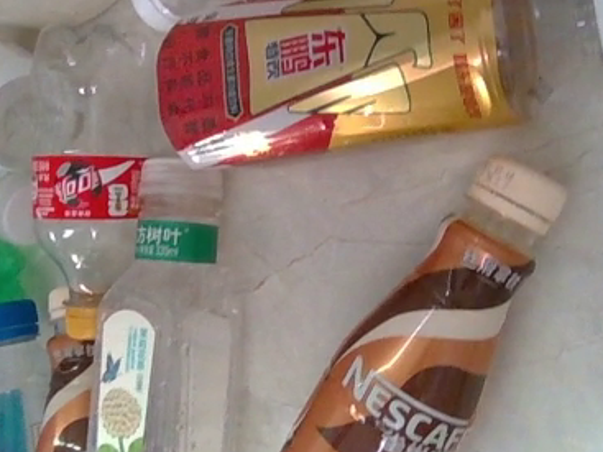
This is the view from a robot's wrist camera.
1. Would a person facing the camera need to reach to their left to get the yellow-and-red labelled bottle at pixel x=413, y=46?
yes
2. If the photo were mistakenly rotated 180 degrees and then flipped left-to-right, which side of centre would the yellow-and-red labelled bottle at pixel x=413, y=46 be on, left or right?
right
